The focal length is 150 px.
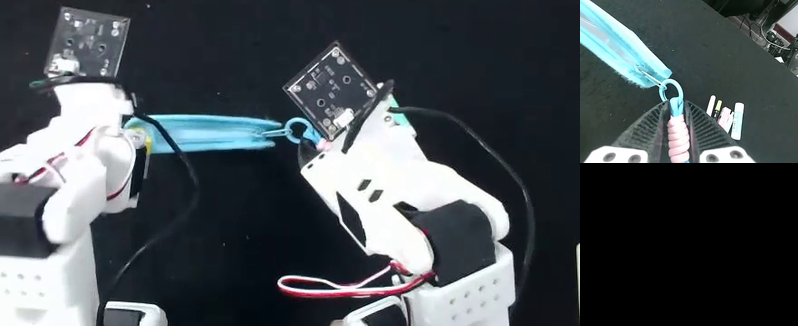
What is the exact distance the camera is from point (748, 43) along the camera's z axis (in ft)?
1.443

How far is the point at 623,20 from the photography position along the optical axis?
366 mm

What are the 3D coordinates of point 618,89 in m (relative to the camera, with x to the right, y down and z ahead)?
(-0.139, 0.020, 0.312)

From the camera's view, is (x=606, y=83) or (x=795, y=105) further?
(x=795, y=105)

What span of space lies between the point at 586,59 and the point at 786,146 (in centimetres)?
48.5

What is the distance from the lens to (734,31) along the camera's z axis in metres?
0.442

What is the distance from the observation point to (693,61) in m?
0.377

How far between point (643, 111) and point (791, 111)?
0.373 m

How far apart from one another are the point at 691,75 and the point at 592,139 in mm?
232

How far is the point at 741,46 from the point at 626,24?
0.304 m

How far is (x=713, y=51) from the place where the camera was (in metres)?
0.401

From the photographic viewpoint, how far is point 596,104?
294 millimetres

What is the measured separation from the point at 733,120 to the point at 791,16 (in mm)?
1568

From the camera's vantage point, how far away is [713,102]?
355 millimetres

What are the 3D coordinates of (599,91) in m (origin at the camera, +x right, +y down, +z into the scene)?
(-0.170, 0.023, 0.302)

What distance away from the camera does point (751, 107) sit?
37.7 cm

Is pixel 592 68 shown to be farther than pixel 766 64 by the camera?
No

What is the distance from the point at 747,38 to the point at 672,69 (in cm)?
24.6

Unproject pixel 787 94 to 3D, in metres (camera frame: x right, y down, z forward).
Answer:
(0.270, 0.039, 0.416)

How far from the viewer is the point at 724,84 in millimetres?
378
